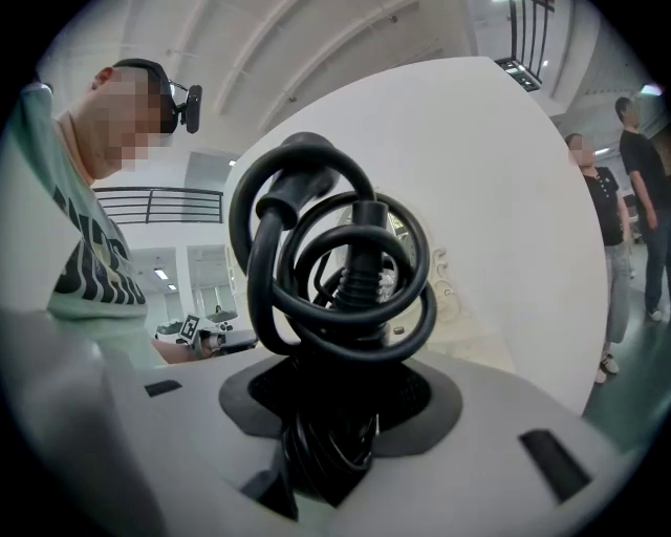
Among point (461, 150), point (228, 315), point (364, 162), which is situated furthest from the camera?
point (228, 315)

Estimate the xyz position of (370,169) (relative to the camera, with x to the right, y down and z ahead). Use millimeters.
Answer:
(164, -487, 734)

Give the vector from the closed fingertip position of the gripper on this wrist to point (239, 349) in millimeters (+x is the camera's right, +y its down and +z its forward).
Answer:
(-210, 135, 184)

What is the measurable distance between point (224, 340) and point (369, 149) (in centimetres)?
97.8

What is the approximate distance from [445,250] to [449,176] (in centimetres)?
30.4

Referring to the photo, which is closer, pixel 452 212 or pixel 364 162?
pixel 452 212

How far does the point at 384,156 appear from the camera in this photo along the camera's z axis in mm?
678

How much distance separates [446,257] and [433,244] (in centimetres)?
7.2

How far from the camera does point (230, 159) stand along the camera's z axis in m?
3.40

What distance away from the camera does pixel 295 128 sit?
1145 millimetres

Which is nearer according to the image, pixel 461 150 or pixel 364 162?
pixel 461 150

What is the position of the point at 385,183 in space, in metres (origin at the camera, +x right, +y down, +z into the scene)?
(0.224, -0.389, 0.694)

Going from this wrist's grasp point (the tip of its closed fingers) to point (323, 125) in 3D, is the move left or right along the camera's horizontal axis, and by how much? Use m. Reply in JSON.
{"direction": "left", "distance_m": 0.101}

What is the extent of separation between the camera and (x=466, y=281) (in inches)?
20.44

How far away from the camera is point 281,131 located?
1.29 m

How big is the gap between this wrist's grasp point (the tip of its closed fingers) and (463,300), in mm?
660

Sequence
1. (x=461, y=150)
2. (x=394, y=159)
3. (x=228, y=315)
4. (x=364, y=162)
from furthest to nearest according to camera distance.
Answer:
(x=228, y=315) > (x=364, y=162) > (x=394, y=159) > (x=461, y=150)

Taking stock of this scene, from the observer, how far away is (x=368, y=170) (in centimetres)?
74.2

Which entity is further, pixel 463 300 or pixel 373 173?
pixel 373 173

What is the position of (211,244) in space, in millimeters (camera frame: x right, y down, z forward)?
(-2507, -384, 2623)

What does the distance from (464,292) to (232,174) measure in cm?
363.3

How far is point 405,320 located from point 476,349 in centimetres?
32.2

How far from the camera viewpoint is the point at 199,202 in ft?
8.68

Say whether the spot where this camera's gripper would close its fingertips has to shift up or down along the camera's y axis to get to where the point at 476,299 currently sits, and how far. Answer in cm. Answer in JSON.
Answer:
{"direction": "down", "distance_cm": 8.3}

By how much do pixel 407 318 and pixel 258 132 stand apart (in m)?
5.83

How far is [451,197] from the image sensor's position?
527mm

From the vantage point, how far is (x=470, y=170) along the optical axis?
46.4cm
